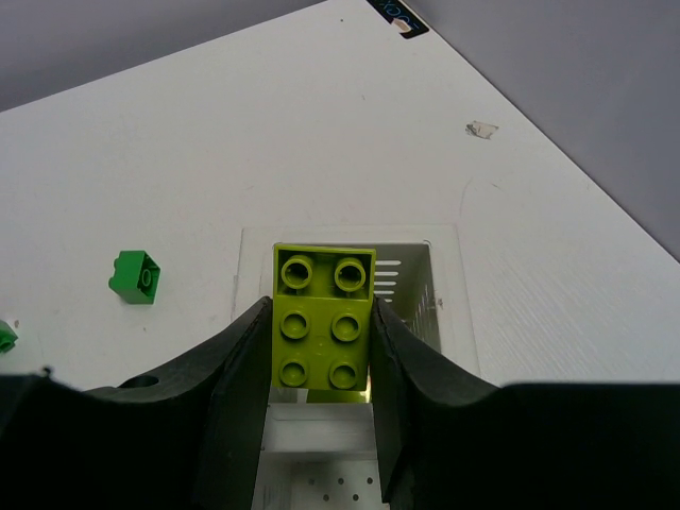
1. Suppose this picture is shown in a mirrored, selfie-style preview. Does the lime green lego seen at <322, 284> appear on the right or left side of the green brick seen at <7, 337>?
Left.
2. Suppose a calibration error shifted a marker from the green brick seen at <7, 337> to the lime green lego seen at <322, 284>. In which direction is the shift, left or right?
Right.
